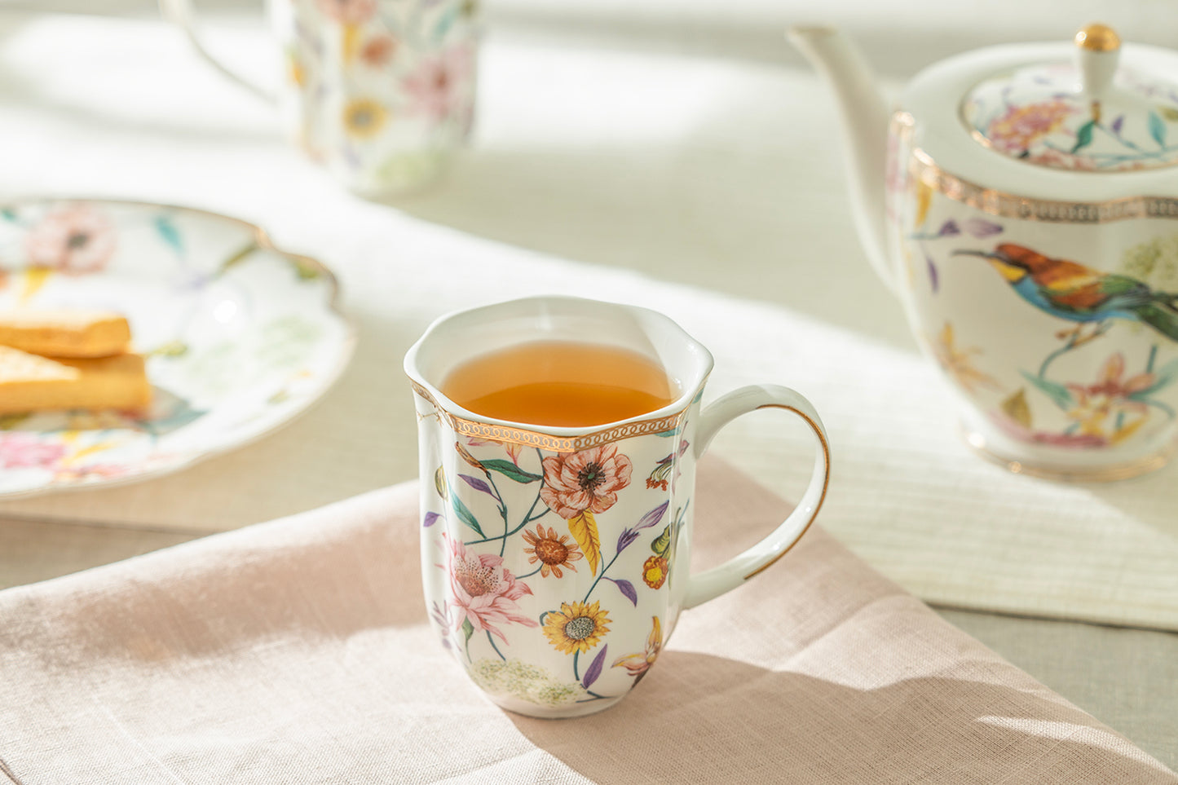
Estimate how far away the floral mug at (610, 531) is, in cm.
105.3
